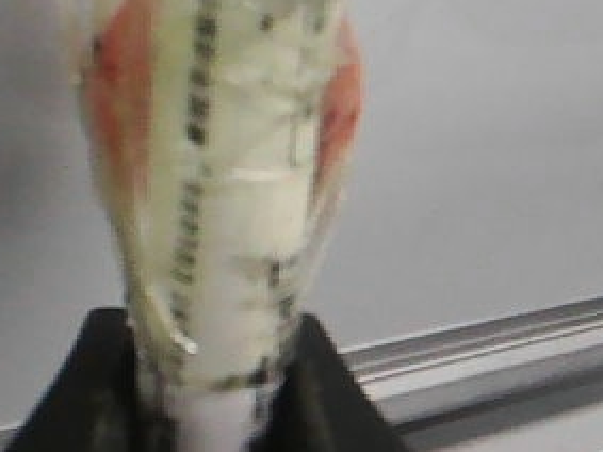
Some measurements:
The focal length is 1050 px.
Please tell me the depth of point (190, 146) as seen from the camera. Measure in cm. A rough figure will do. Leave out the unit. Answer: 9
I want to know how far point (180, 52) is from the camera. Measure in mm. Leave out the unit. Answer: 86
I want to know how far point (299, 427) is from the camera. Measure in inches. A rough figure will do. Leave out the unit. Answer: 4
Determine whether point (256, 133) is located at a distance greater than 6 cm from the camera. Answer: Yes
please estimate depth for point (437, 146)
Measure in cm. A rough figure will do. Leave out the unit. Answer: 16
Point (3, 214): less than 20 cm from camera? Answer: Yes
